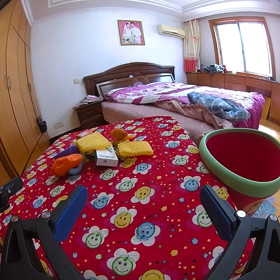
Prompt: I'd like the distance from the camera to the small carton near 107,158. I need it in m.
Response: Looks like 0.29 m.

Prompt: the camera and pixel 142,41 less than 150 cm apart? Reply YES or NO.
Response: NO.

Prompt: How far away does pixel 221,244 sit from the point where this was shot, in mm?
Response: It's about 104 mm away.

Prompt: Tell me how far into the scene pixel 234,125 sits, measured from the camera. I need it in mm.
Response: That's 617 mm.

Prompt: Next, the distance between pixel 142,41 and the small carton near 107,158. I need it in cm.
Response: About 299 cm apart.

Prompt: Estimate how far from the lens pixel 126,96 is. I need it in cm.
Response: Close to 186 cm.

